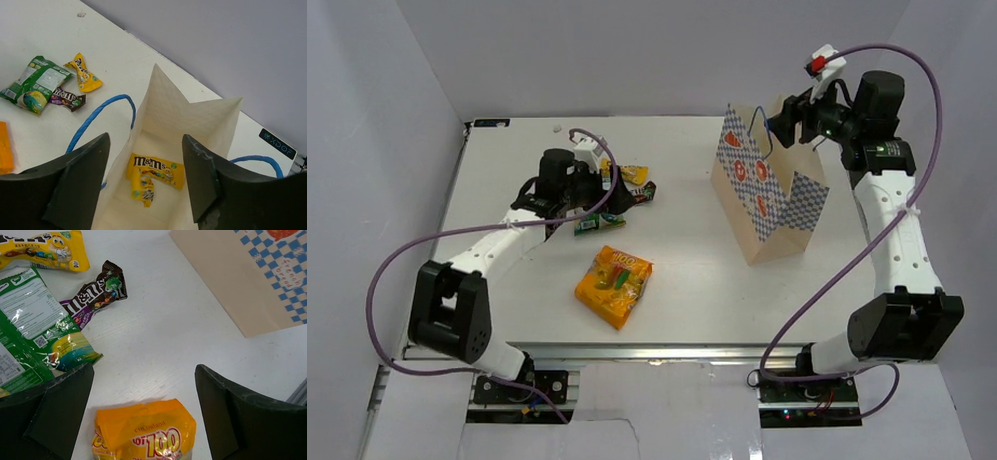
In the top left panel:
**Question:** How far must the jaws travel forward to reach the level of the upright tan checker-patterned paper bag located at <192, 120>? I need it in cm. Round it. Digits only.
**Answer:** 12

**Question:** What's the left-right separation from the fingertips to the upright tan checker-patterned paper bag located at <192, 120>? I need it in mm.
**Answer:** right by 73

